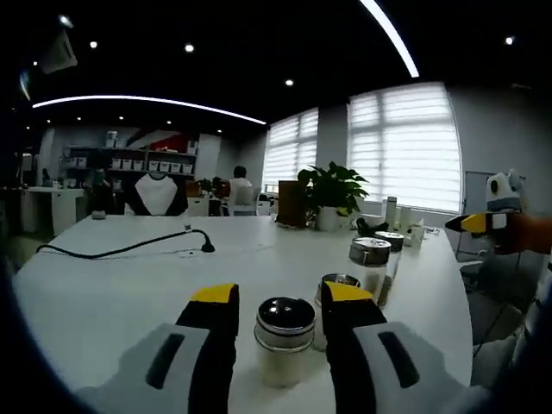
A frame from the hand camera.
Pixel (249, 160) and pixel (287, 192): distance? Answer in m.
4.266 m.

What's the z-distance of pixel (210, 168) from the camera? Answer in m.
4.815 m.

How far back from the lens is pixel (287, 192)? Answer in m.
1.005 m.

